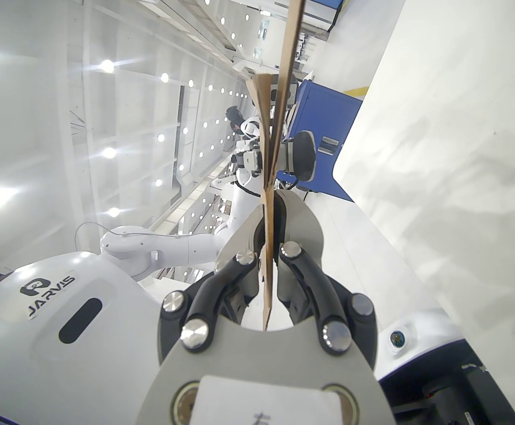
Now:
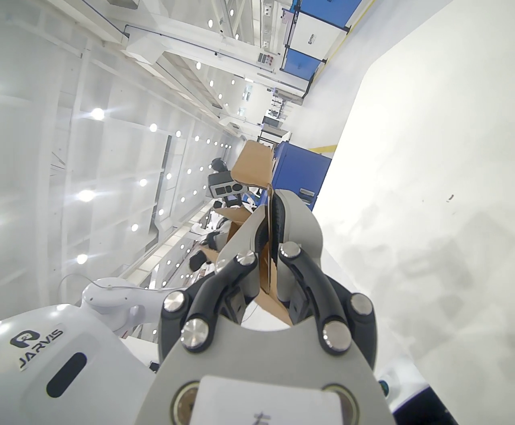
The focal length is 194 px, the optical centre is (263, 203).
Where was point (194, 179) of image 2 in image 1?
[211, 133]
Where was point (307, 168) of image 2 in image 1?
[333, 112]
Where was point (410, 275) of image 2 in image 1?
[464, 226]
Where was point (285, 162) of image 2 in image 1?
[306, 105]
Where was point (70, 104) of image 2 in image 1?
[79, 58]
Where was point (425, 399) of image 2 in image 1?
[443, 354]
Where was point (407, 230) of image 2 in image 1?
[467, 171]
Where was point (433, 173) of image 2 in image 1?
[510, 95]
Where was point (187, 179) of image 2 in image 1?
[204, 133]
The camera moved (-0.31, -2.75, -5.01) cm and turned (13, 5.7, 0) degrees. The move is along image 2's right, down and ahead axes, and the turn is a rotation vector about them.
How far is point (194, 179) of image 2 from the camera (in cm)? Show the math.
Same point in image 1: (211, 133)
Lens distortion: small
With the camera's turn undone = (211, 133) rotated by (-13, -5.7, 0) degrees = (193, 178)
Shift in x = 193 − 194 = -1 px, too small to triangulate
Estimated depth ≈ 687.9 cm
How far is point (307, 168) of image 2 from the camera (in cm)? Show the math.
Same point in image 1: (333, 112)
Lens distortion: small
With the camera's turn undone = (333, 112) rotated by (-13, -5.7, 0) degrees = (308, 163)
Shift in y = 163 − 168 = -5 px, too small to triangulate
Estimated depth ≈ 136.5 cm
